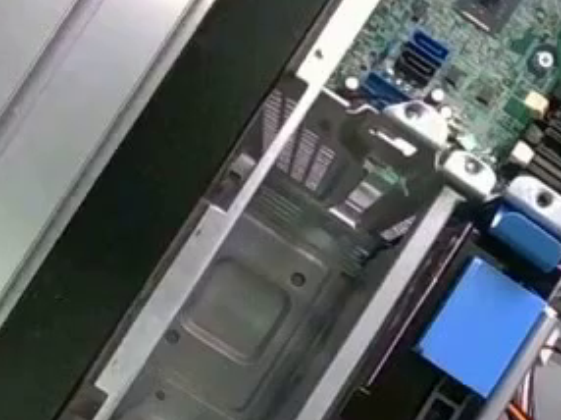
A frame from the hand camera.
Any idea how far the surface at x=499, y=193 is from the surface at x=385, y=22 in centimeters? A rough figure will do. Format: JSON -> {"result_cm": 17}
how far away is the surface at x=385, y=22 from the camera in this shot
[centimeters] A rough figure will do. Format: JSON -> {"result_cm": 33}
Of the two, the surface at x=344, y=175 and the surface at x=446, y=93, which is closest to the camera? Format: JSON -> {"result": "surface at x=344, y=175"}
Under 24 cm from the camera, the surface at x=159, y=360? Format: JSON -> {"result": false}
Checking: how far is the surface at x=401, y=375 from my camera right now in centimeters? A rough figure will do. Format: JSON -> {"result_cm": 18}
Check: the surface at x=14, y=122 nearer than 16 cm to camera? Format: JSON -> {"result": false}
